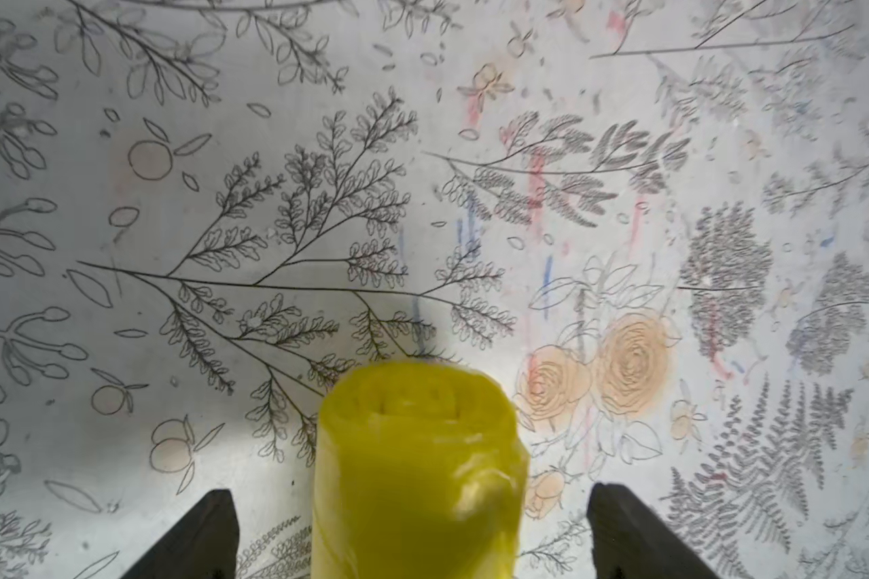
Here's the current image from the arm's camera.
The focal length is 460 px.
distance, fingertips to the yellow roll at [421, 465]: 10 mm.
